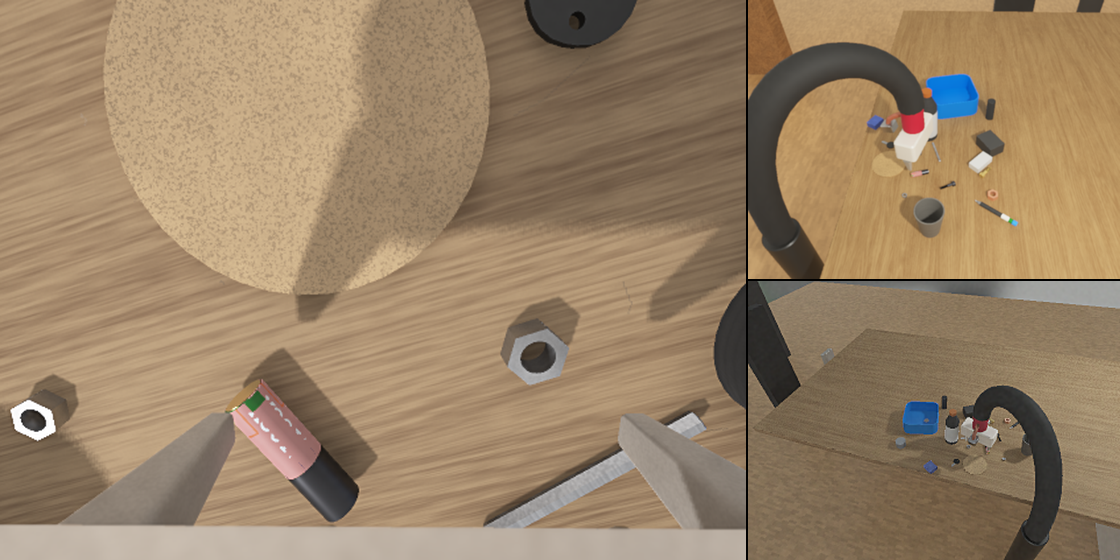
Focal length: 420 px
In camera coordinates, the nut at x=540, y=364 has a depth of 0.128 metres.
From the lens, the battery at x=293, y=451 is about 0.129 metres away.
The camera's distance to the coaster at x=298, y=112 comes out to 0.110 metres.
In this image, the depth of the point at x=642, y=525 is roughly 0.150 metres.
